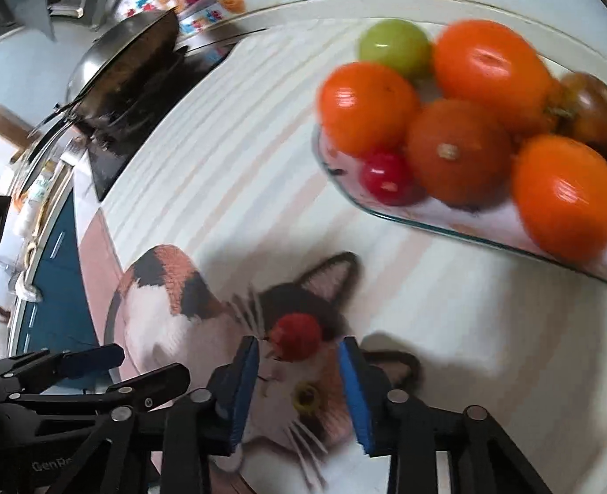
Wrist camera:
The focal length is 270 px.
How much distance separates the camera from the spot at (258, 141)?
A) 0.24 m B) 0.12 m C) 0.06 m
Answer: A)
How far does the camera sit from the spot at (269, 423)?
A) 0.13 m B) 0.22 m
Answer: A)
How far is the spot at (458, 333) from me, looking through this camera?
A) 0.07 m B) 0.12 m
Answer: B)
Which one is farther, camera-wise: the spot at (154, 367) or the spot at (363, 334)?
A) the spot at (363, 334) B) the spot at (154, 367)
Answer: B)
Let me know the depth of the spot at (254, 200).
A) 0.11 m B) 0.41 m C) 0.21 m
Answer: C)
